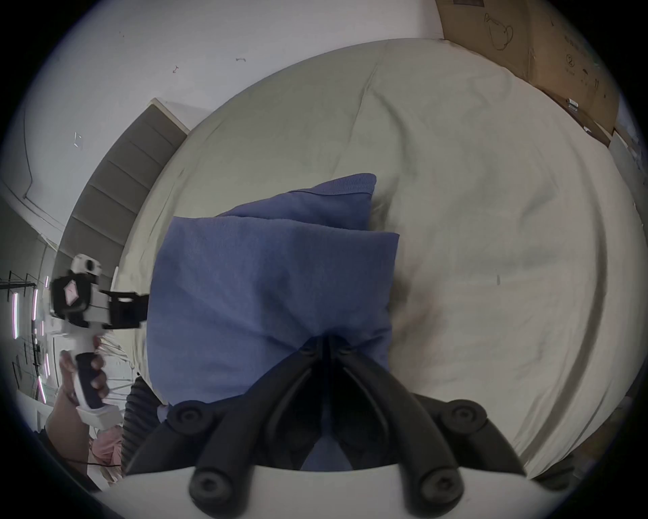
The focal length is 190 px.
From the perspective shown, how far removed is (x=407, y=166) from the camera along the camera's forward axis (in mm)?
139

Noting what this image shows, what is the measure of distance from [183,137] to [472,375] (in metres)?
1.481

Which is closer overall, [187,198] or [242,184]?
[242,184]

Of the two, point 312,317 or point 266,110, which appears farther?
point 266,110

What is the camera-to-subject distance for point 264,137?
25.3 cm

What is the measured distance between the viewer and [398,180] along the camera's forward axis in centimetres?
13.8

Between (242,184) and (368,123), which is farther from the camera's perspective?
(242,184)

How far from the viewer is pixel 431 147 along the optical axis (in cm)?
13.6

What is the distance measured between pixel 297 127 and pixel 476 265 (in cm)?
26.6

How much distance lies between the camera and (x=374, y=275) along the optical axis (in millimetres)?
106

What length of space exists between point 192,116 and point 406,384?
145.4cm

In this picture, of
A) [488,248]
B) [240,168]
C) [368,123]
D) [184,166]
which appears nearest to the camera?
[488,248]

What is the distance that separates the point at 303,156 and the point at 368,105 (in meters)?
0.120

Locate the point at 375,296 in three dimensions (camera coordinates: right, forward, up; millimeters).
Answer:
(29, 106, -21)

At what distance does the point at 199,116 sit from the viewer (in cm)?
78.4

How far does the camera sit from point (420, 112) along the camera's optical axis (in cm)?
15.8

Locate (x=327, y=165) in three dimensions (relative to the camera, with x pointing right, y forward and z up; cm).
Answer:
(0.4, 17.1, 9.1)

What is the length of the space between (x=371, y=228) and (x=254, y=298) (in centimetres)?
9.4

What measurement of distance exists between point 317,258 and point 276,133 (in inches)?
9.48

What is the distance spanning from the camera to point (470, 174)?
11.5 cm

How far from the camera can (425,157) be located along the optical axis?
135 millimetres

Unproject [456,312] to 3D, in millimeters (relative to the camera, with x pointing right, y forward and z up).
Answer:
(78, 93, -31)

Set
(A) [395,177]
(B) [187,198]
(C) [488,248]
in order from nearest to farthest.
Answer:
(C) [488,248], (A) [395,177], (B) [187,198]
